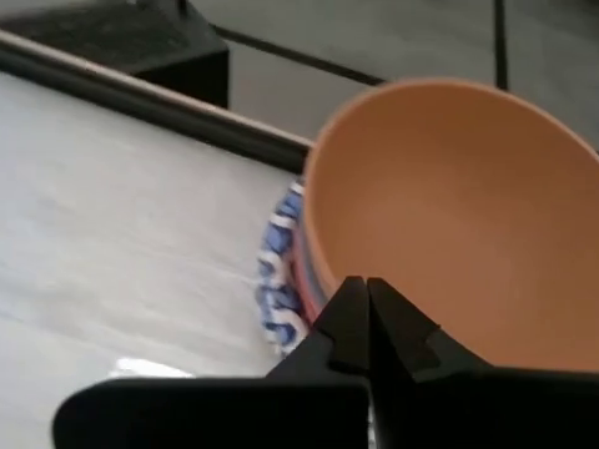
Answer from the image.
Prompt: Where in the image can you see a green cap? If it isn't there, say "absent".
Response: absent

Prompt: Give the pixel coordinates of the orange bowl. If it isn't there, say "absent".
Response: x=478, y=212

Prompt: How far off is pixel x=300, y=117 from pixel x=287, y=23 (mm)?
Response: 678mm

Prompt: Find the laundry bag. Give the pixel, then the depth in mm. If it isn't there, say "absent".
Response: absent

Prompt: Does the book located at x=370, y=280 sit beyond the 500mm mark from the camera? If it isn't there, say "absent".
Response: absent

